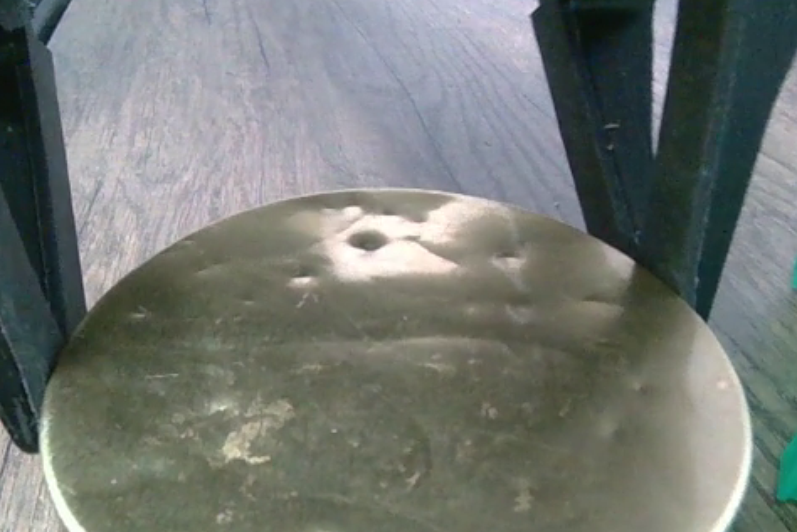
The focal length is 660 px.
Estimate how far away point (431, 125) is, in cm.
29.8
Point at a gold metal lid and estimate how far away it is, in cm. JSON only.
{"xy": [385, 448], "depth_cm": 6.6}
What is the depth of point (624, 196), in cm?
10.7
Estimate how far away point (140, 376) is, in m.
0.074
